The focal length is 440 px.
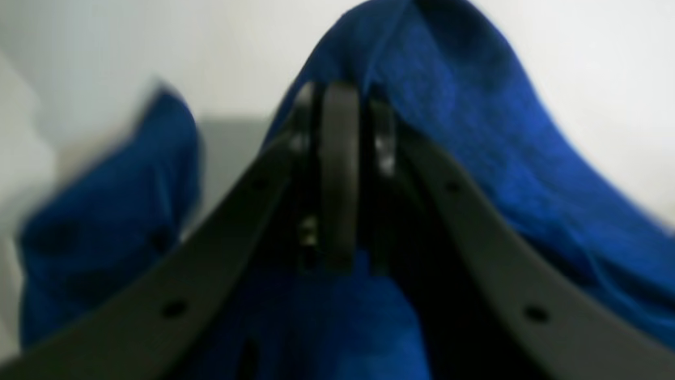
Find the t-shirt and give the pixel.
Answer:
(481, 105)

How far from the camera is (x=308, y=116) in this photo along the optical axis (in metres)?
0.10

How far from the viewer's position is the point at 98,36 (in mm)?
206

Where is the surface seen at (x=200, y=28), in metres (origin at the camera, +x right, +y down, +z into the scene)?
(-0.063, -0.074, 0.200)

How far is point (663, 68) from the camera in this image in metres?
0.18

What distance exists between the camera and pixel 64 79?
0.691 feet

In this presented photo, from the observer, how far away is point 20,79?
8.39 inches

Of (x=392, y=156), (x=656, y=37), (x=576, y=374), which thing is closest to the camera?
(x=576, y=374)

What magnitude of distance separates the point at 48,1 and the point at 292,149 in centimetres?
18.8

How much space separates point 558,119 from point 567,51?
29 millimetres

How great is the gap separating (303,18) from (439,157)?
129mm

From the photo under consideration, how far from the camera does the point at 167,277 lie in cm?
6.4

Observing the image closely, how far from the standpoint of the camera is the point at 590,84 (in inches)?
7.19

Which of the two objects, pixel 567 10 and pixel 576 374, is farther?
pixel 567 10

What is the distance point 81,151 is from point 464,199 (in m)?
0.20

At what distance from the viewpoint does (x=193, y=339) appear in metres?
0.05

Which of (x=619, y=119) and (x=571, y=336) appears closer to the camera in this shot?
(x=571, y=336)

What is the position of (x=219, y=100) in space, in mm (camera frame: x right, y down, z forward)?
(-54, -41, 203)
